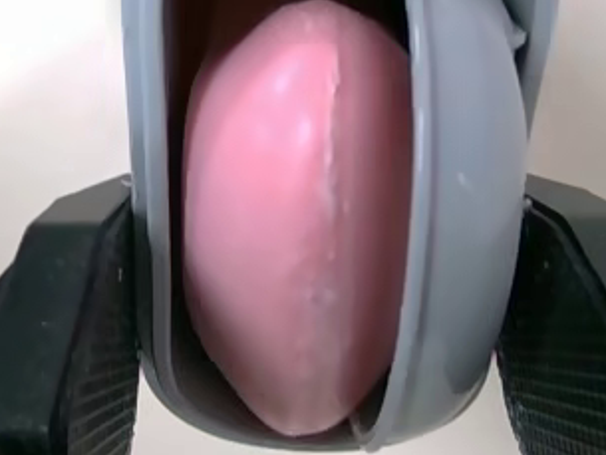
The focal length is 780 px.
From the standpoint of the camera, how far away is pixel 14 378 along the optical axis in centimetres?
6.1

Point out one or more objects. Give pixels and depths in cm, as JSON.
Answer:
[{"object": "pink soap", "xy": [281, 316], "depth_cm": 6.9}]

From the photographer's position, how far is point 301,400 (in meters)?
0.073

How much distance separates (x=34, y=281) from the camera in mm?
66

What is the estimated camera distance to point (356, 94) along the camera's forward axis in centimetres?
6.5

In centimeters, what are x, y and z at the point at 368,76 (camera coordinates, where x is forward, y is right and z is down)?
(6.6, 0.6, -1.3)

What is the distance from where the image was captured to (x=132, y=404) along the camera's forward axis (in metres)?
0.078

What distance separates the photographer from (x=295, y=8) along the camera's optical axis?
6.8 cm

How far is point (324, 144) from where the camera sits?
0.209ft

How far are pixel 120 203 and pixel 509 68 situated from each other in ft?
0.127

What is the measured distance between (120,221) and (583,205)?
44 millimetres

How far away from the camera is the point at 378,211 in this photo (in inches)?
2.63

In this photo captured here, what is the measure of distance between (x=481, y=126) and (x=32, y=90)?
0.188 metres

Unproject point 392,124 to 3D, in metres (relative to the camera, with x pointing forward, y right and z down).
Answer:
(0.067, 0.008, -0.009)
